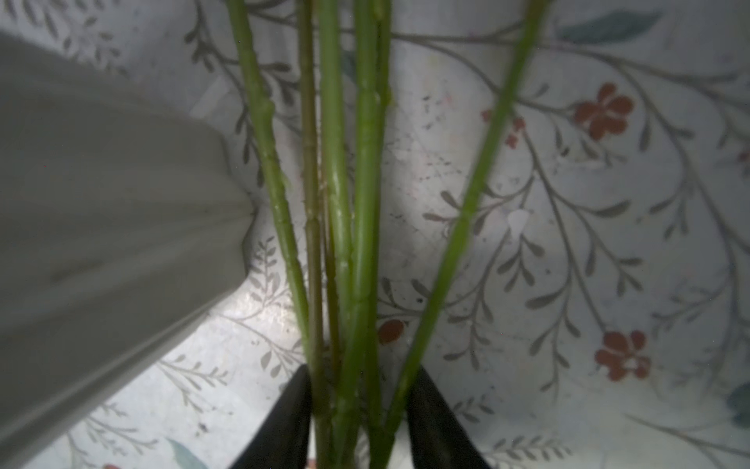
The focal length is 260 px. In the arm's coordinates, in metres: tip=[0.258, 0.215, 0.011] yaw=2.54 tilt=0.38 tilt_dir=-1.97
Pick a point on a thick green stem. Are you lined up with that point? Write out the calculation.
Thick green stem: pixel (261, 104)
Spot straight below the gripper: (358, 378)
Error right in the picture ≈ -0.030 m
Error up in the picture ≈ 0.088 m
Picture right, in the arm's axes = (cos(yaw), sin(yaw)) = (cos(2.54), sin(2.54)) = (-0.824, 0.566)
Picture up, in the arm's axes = (-sin(yaw), cos(yaw)) = (-0.566, -0.824)
Move = error right × picture right + error up × picture up = -0.030 × (-0.824, 0.566) + 0.088 × (-0.566, -0.824) = (-0.025, -0.089) m
Target = tip + move = (0.258, 0.215) + (-0.025, -0.089) = (0.233, 0.126) m
Distance to move = √((-0.025)² + (-0.089)²) = 0.092 m
Lined up (within 0.02 m)? 0.092 ≥ 0.02, so no
